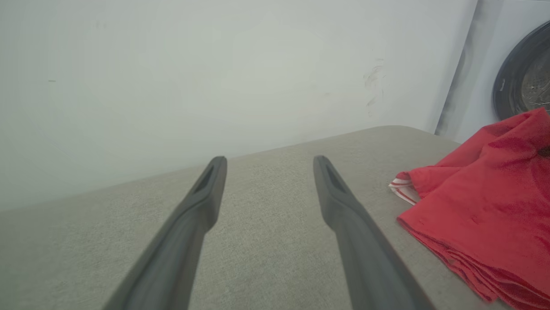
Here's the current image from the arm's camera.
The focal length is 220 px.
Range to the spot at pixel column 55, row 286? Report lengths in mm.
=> 205 millimetres.
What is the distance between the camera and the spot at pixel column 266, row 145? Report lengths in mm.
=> That's 656 millimetres.
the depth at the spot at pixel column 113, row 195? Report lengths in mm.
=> Maybe 346 millimetres.
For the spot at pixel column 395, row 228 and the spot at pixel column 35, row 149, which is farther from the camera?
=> My answer is the spot at pixel column 35, row 149.
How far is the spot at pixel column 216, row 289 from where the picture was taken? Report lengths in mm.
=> It's 207 millimetres away.
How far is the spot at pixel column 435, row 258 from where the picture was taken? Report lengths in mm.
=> I'd say 234 millimetres.
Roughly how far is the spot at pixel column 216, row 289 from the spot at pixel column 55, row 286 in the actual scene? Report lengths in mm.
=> 156 millimetres or so.
